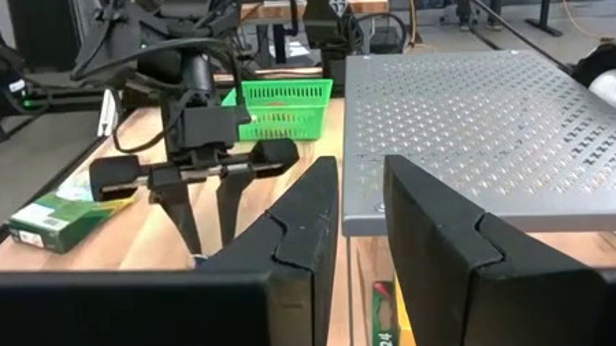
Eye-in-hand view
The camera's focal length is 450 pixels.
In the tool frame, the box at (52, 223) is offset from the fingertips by 10.9 inches left, 7.9 inches down and 10.5 inches forward.
